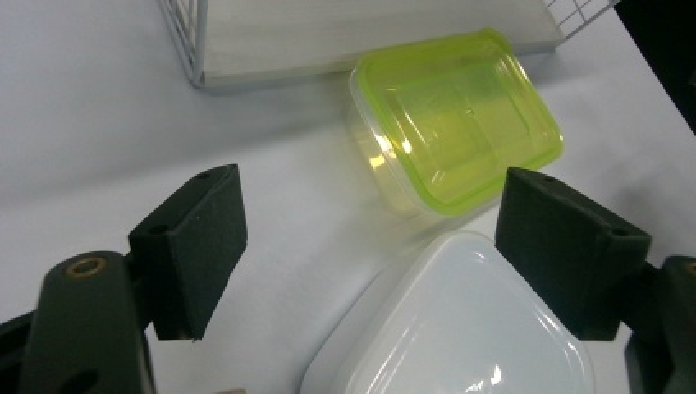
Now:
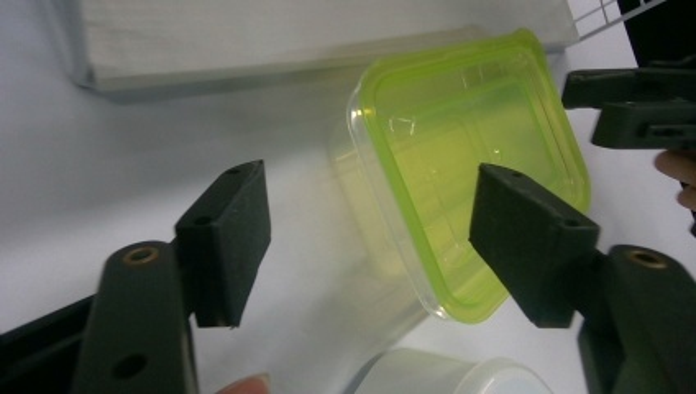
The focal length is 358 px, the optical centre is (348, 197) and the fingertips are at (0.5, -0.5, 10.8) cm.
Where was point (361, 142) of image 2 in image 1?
[366, 114]
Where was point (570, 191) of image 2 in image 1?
[545, 142]
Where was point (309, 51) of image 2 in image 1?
[327, 58]
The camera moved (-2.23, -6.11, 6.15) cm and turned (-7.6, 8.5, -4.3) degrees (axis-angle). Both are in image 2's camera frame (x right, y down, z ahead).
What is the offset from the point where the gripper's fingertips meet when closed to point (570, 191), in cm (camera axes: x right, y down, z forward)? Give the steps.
In image 1: (545, 142)
Lens distortion: small
With the camera's turn undone = (545, 142) rotated by (7.6, -8.5, 4.3) degrees = (490, 110)
Disparity in y = 110 − 191 = -81 px
Pixels from centre = 110 − 197 = -87 px
Depth = (focal length × move down − pixels from centre × move ahead) ÷ disparity = (358 × (-6.11) − (-87) × 6.15) ÷ (-81) = (-2187.38 − (-535.05)) ÷ (-81) = -1652.33 ÷ (-81) = 20.4 cm
Right of the camera ≈ 12.8 cm
Down from the camera ≈ -0.4 cm
Offset = (right, down, depth) − fingertips = (12.8, -0.4, 20.4) − (0.5, -0.5, 10.8) = (12.3, 0.1, 9.6) cm
Between the fingers? no
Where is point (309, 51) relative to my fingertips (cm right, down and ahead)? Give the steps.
In image 1: (327, 58)
Lens distortion: small
With the camera's turn undone = (327, 58) rotated by (7.6, -8.5, 4.3) degrees = (283, -7)
Disparity in y = -7 − 51 = -58 px
Pixels from centre = -7 − 197 = -204 px
Depth = (focal length × move down − pixels from centre × move ahead) ÷ disparity = (358 × (-6.11) − (-204) × 6.15) ÷ (-58) = (-2187.38 − (-1254.6)) ÷ (-58) = -932.78 ÷ (-58) = 16.1 cm
Right of the camera = (x − centre x) × depth ÷ focal length = (309 − 348) × 16.1 ÷ 358 = -1.8 cm
Down from the camera = (y − centre y) × depth ÷ focal length = (51 − 197) × 16.1 ÷ 358 = -6.6 cm
Offset = (right, down, depth) − fingertips = (-1.8, -6.6, 16.1) − (0.5, -0.5, 10.8) = (-2.3, -6.1, 5.3) cm
Between the fingers? no
